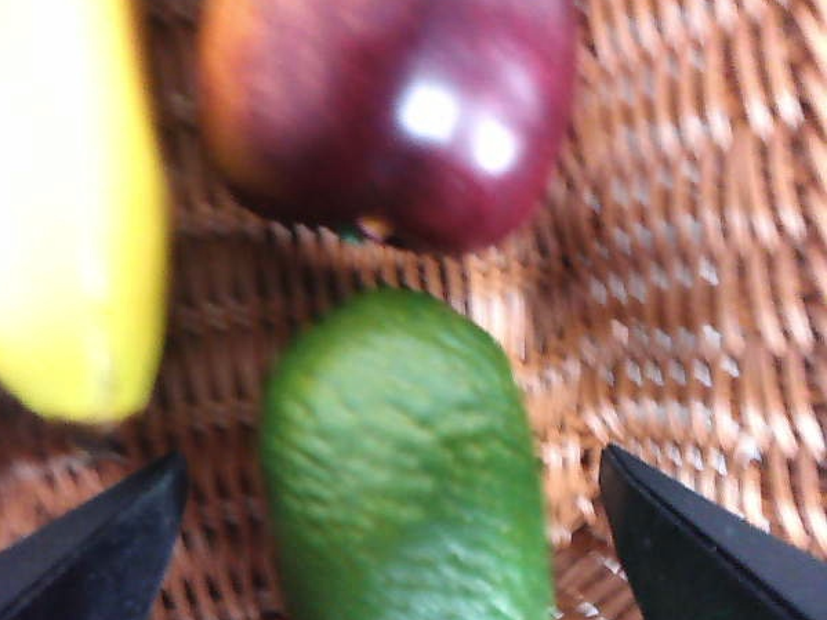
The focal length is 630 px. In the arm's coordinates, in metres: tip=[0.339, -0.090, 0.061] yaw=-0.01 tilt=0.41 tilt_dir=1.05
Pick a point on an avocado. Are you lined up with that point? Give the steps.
Avocado: pixel (406, 496)
Spot straight below the gripper: (400, 466)
Error right in the picture ≈ -0.003 m
Error up in the picture ≈ 0.000 m
Picture right, in the arm's axes = (cos(yaw), sin(yaw)) = (cos(-0.01), sin(-0.01)) = (1.000, -0.010)
Picture up, in the arm's axes = (-sin(yaw), cos(yaw)) = (0.010, 1.000)
Move = error right × picture right + error up × picture up = -0.003 × (1.000, -0.010) + 0.000 × (0.010, 1.000) = (-0.003, 0.000) m
Goal = tip + move = (0.339, -0.090) + (-0.003, 0.000) = (0.336, -0.090) m
Distance to move = √((-0.003)² + 0.000²) = 0.003 m
Lined up (within 0.02 m)? 0.003 < 0.02, so yes
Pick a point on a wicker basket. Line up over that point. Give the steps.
Wicker basket: pixel (662, 260)
Spot straight below the gripper: (400, 466)
Error right in the picture ≈ 0.058 m
Error up in the picture ≈ 0.042 m
Picture right, in the arm's axes = (cos(yaw), sin(yaw)) = (cos(-0.01), sin(-0.01)) = (1.000, -0.010)
Picture up, in the arm's axes = (-sin(yaw), cos(yaw)) = (0.010, 1.000)
Move = error right × picture right + error up × picture up = 0.058 × (1.000, -0.010) + 0.042 × (0.010, 1.000) = (0.058, 0.041) m
Goal = tip + move = (0.339, -0.090) + (0.058, 0.041) = (0.397, -0.049) m
Distance to move = √(0.058² + 0.041²) = 0.071 m
Lined up before moving (within 0.02 m)? 0.071 ≥ 0.02, so no
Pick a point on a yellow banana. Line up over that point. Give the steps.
Yellow banana: pixel (40, 191)
Spot straight below the gripper: (400, 466)
Error right in the picture ≈ -0.059 m
Error up in the picture ≈ 0.049 m
Picture right, in the arm's axes = (cos(yaw), sin(yaw)) = (cos(-0.01), sin(-0.01)) = (1.000, -0.010)
Picture up, in the arm's axes = (-sin(yaw), cos(yaw)) = (0.010, 1.000)
Move = error right × picture right + error up × picture up = -0.059 × (1.000, -0.010) + 0.049 × (0.010, 1.000) = (-0.059, 0.050) m
Goal = tip + move = (0.339, -0.090) + (-0.059, 0.050) = (0.280, -0.040) m
Distance to move = √((-0.059)² + 0.050²) = 0.077 m
Lined up before moving (within 0.02 m)? 0.077 ≥ 0.02, so no
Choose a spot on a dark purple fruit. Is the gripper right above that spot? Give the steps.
Dark purple fruit: pixel (399, 108)
Spot straight below the gripper: (400, 466)
Error right in the picture ≈ -0.006 m
Error up in the picture ≈ 0.061 m
Picture right, in the arm's axes = (cos(yaw), sin(yaw)) = (cos(-0.01), sin(-0.01)) = (1.000, -0.010)
Picture up, in the arm's axes = (-sin(yaw), cos(yaw)) = (0.010, 1.000)
Move = error right × picture right + error up × picture up = -0.006 × (1.000, -0.010) + 0.061 × (0.010, 1.000) = (-0.005, 0.061) m
Goal = tip + move = (0.339, -0.090) + (-0.005, 0.061) = (0.334, -0.029) m
Distance to move = √((-0.005)² + 0.061²) = 0.061 m
Lined up (within 0.02 m)? 0.061 ≥ 0.02, so no
